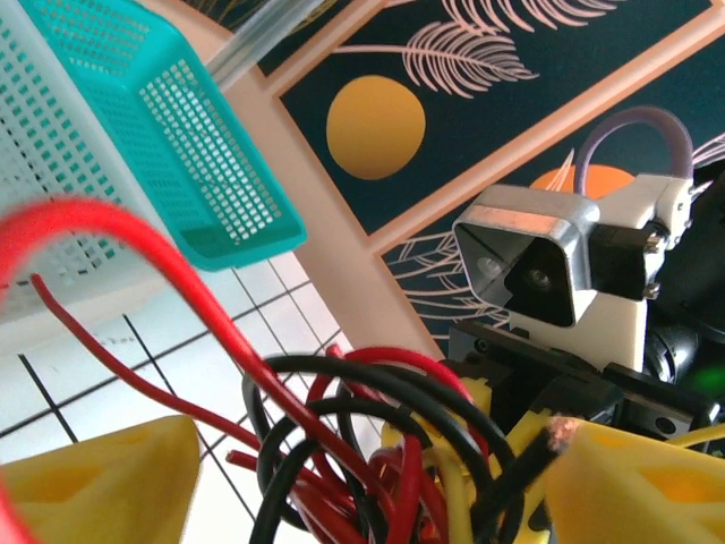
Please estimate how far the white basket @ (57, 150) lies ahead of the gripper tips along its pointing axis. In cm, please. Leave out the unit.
29.0
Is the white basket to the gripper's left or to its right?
left
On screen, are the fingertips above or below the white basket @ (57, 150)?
below
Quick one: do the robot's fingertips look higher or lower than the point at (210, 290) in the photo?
lower
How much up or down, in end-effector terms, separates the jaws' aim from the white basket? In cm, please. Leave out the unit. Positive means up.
0.4
